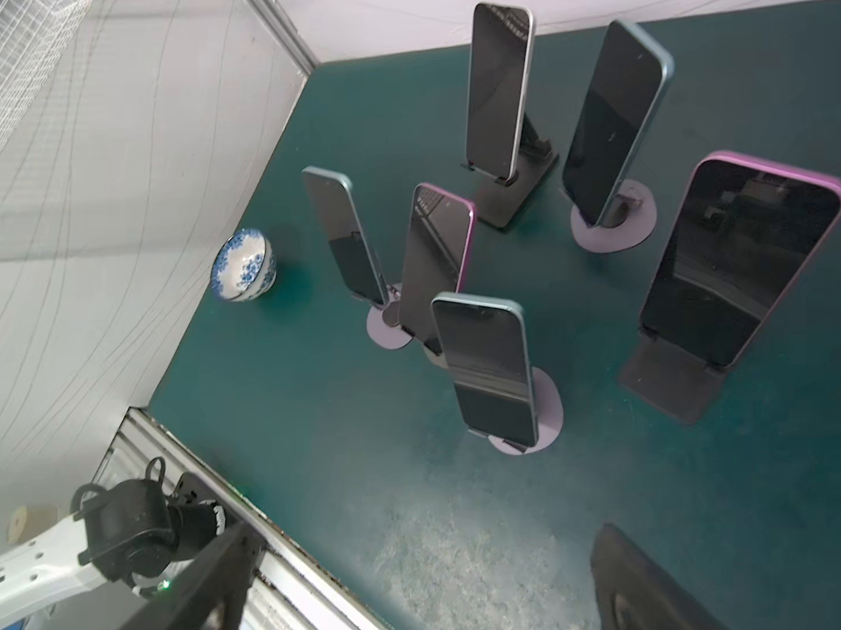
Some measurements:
Q: Poking the lilac round-based phone stand near 549,405 so it moves toward the image's vertical centre line: right or left side?
A: Right.
Q: From the camera's view, to sweep the purple phone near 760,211 away from the gripper, do you sweep to the left?
A: No.
